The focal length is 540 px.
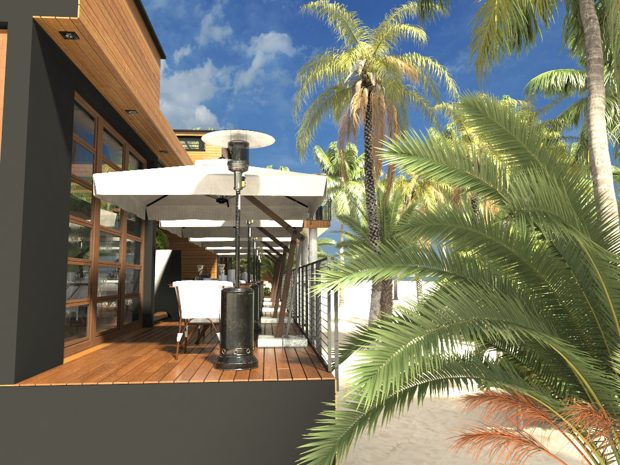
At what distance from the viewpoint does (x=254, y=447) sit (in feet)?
14.0

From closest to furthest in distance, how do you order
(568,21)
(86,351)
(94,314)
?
(86,351) → (94,314) → (568,21)

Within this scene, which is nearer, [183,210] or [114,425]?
[114,425]

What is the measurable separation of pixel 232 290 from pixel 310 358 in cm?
120

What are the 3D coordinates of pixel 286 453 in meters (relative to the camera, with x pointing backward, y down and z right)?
(-4.27, 1.84, -0.19)

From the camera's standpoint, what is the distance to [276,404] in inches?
170

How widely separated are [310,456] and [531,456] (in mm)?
5568

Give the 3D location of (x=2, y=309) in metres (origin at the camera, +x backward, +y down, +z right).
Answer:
(-4.21, 0.68, -2.41)

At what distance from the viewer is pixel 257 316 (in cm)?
817

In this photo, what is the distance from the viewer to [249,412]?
4.28 metres

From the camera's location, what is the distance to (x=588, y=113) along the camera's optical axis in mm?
11047

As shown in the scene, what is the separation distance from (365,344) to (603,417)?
6.56 ft

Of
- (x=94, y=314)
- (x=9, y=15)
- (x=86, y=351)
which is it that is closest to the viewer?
(x=9, y=15)

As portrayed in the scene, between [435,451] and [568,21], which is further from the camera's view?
[568,21]

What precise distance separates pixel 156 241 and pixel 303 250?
13.1 meters

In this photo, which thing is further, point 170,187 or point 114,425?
point 170,187

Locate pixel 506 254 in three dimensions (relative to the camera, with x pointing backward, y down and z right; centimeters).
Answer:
(-502, 30, 184)

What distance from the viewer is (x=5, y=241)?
426cm

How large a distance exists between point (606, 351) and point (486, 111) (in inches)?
91.2

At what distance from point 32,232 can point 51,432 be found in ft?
5.26

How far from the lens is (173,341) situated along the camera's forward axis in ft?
23.0

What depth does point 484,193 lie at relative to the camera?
402 cm

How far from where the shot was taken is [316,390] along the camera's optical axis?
171 inches
